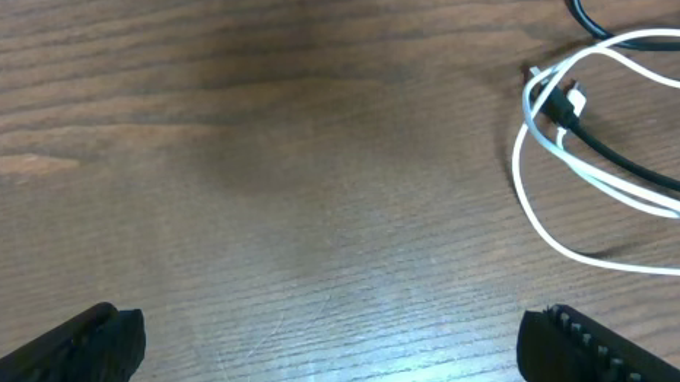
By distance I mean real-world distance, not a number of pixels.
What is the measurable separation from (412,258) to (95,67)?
7.54 inches

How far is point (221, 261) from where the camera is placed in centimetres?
24.0

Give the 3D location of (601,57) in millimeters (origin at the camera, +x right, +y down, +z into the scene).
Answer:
(137, -70, 245)

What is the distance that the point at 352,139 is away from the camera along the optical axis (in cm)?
24.3

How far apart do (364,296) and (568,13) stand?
0.182 metres

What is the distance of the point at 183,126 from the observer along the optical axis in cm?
24.2

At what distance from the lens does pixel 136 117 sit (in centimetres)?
24.2

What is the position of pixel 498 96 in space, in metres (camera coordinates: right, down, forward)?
(0.082, -0.049, 0.244)

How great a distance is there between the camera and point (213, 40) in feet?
0.799

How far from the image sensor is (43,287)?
23.8 centimetres

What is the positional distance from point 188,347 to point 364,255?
9.8 cm

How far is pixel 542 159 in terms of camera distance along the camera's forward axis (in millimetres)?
243

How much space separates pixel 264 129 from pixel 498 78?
124 mm

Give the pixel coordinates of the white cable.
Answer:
(653, 197)

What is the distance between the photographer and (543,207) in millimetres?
243
